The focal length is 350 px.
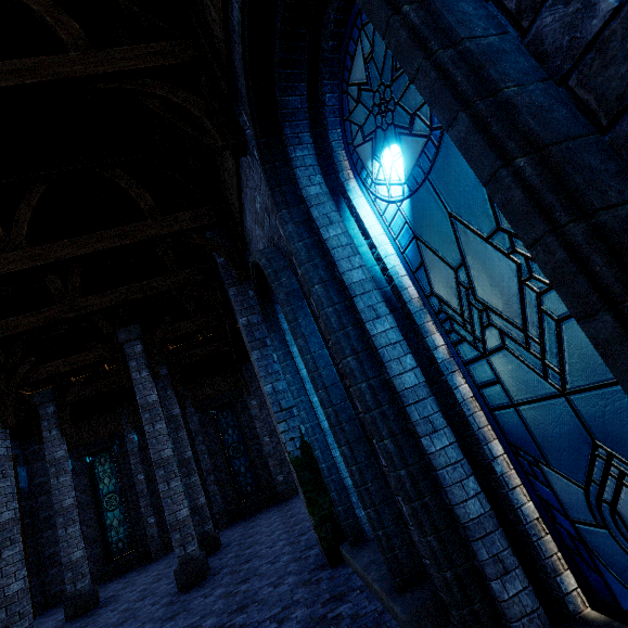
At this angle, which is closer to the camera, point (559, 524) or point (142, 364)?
point (559, 524)

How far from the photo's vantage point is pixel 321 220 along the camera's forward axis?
272 cm

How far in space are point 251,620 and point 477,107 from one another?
687 centimetres

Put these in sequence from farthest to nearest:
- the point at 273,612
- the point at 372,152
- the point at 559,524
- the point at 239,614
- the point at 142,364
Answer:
the point at 142,364 > the point at 239,614 > the point at 273,612 > the point at 372,152 > the point at 559,524

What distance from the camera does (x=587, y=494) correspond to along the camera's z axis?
1719 millimetres

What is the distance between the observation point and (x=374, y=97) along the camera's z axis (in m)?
2.34

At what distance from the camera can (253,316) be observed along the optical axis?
24.5 feet

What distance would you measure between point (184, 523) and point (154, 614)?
1.88 m

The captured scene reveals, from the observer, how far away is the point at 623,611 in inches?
67.9

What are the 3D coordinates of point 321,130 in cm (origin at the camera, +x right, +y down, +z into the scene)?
(6, -151, 292)

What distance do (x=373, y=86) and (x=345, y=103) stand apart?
42 cm

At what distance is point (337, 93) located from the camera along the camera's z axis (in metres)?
2.74

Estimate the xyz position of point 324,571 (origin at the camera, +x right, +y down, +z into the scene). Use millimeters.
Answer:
(187, 4491, 5899)

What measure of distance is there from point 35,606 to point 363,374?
19069 mm

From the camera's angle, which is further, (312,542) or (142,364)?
(142,364)

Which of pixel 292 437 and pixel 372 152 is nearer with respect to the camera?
pixel 372 152

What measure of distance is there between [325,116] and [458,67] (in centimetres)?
207

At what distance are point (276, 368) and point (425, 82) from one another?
6.43m

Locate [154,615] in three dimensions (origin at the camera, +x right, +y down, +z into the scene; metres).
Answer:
(-3.48, 6.59, 7.23)

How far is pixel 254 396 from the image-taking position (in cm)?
1798

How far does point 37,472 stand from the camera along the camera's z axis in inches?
600

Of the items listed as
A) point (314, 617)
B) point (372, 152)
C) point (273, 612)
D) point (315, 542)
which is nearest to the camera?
point (372, 152)

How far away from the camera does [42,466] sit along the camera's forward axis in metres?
15.3
